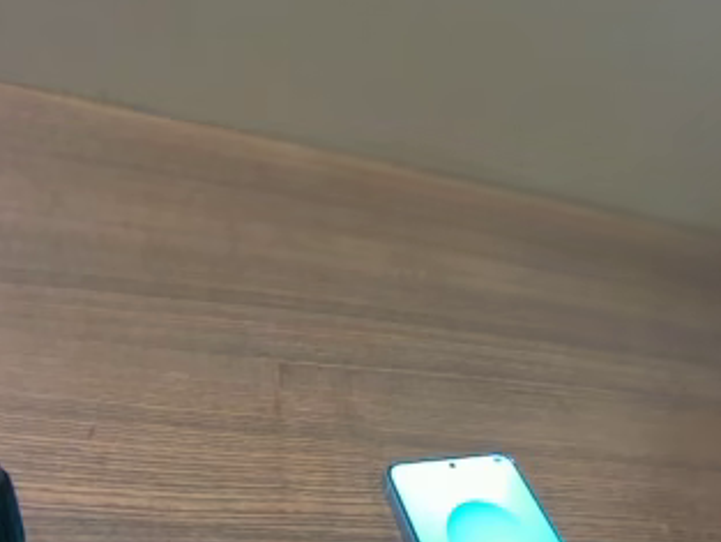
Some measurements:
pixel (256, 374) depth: 14.9 inches.
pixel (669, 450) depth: 16.6 inches.
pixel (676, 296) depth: 23.4 inches.
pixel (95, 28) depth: 21.8 inches.
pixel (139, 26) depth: 21.9 inches.
